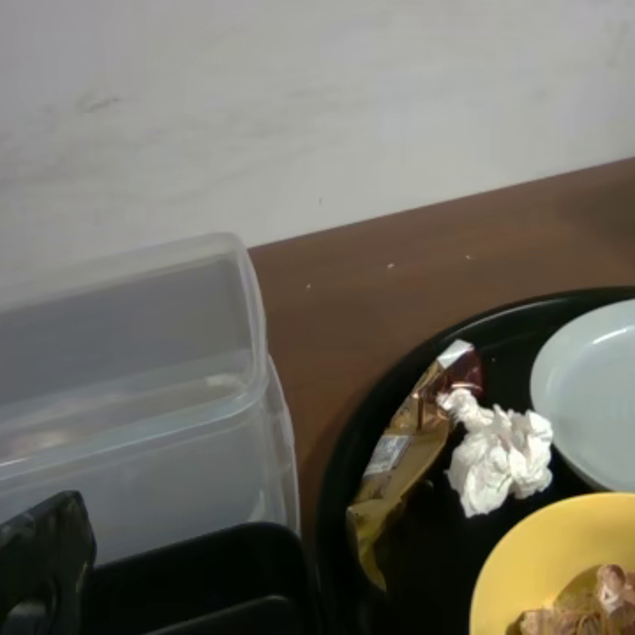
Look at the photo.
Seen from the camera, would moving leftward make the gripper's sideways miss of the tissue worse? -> Yes.
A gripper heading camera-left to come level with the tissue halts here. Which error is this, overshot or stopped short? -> Overshot.
